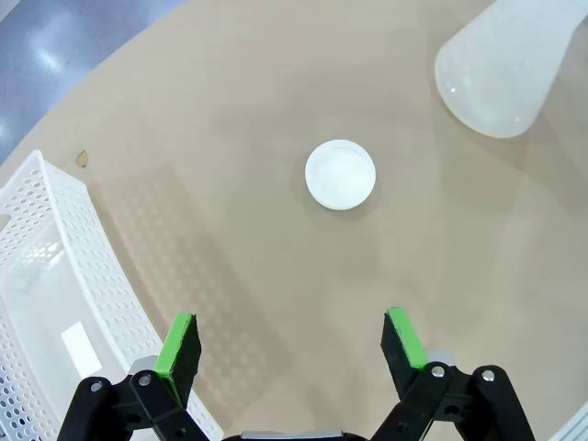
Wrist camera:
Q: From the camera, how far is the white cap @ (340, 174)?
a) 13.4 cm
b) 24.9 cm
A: b)
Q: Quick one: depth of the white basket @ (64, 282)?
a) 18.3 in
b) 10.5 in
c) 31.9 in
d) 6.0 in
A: b)
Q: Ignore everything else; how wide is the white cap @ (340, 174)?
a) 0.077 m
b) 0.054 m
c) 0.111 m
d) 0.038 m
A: b)
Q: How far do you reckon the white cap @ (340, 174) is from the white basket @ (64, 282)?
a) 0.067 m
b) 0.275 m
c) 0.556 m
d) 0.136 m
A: b)
